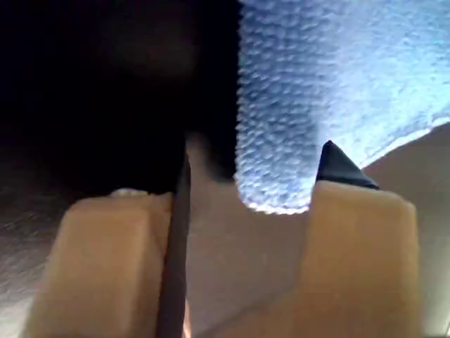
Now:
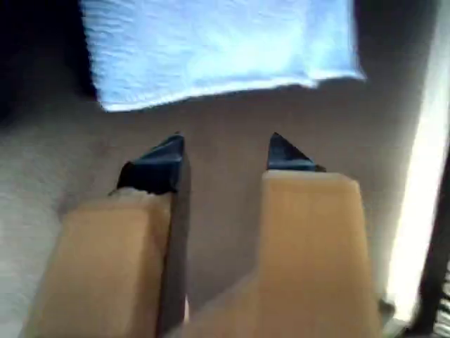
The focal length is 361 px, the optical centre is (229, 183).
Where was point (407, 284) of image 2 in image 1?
out of view
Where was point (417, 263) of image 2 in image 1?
out of view
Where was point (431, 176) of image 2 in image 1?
out of view
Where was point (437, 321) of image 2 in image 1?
out of view
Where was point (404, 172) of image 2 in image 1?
out of view
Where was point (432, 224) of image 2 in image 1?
out of view
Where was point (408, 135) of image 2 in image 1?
out of view
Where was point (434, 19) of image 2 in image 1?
out of view
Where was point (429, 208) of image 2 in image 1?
out of view
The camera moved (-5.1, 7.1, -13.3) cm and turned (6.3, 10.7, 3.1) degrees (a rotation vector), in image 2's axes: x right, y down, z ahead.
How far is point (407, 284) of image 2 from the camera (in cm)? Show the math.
Match in image 1: out of view, so can't triangulate
Depth by eye ≈ 56.3 cm
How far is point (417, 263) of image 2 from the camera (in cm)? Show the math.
Match in image 1: out of view, so can't triangulate
Depth by eye ≈ 54.6 cm
